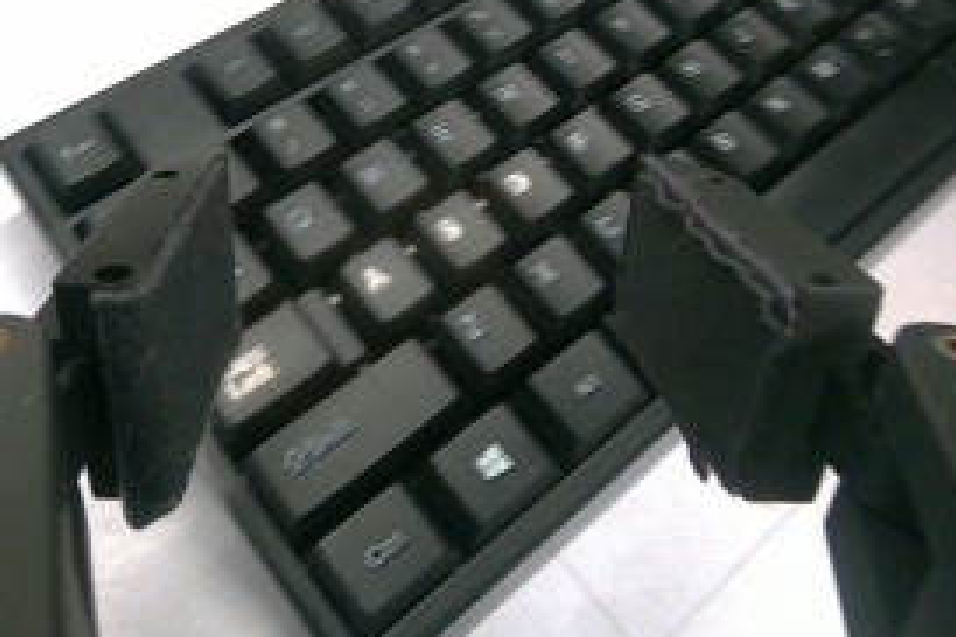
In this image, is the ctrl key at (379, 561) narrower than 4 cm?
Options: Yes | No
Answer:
Yes
